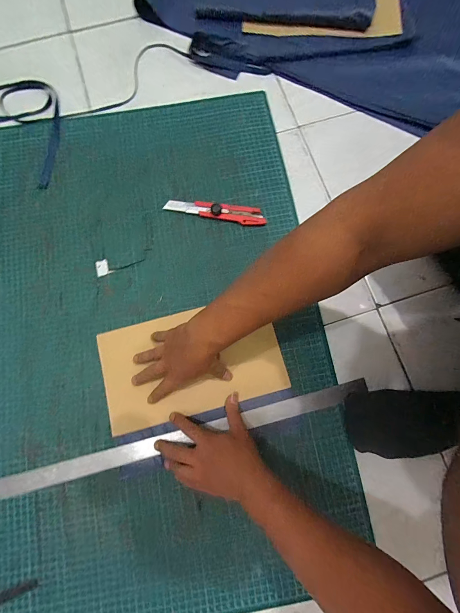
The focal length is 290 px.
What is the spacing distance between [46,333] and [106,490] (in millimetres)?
274

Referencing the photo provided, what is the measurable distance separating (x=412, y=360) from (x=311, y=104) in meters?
0.552

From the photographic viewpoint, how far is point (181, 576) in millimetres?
429

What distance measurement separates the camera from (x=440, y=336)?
1.626 ft

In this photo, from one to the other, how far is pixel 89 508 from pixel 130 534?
74 millimetres

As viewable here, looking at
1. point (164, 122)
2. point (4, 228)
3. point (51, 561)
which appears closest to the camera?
point (51, 561)

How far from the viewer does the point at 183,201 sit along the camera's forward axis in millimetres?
547

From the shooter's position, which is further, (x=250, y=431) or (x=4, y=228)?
(x=4, y=228)

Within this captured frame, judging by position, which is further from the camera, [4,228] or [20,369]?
[4,228]

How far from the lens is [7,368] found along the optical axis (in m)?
0.488

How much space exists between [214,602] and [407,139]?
2.892 feet

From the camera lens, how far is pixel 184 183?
1.836 feet

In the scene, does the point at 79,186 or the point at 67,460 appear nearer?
the point at 67,460

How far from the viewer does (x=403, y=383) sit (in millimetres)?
483

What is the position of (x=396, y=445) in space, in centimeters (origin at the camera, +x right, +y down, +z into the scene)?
(26.2, 21.9, 45.8)

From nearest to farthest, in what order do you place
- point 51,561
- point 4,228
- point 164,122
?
point 51,561, point 4,228, point 164,122

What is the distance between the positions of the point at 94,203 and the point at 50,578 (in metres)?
0.610

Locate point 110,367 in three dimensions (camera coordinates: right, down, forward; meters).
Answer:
(-0.202, 0.102, 0.490)

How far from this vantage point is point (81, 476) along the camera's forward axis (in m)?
0.453

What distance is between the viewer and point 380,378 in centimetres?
49.0

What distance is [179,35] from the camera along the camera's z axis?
0.635 m

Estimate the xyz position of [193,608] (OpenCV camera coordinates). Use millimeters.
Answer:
(-53, 433, 417)

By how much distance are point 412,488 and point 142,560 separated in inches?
16.88
